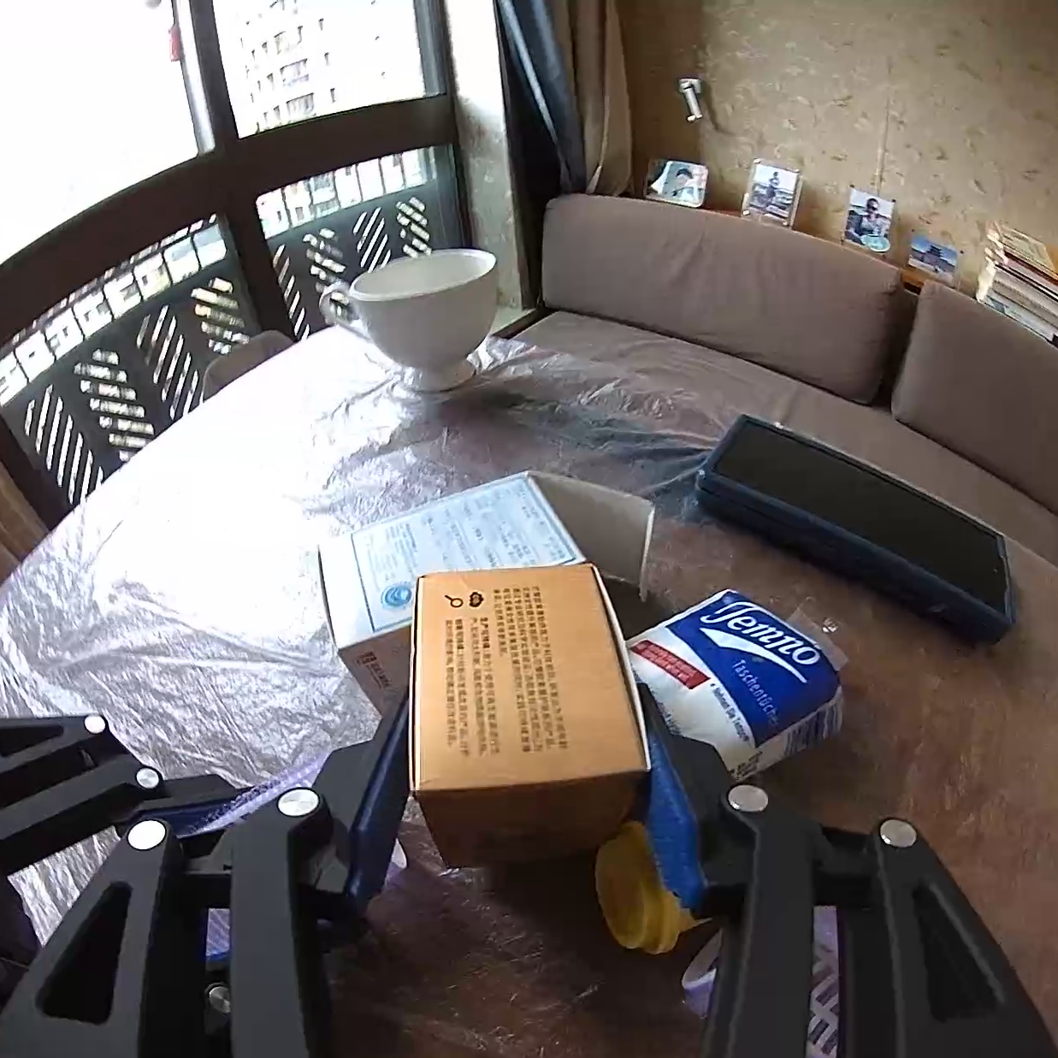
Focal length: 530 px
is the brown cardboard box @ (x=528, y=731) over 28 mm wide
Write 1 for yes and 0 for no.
1
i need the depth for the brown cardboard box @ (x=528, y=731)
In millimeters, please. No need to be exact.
96
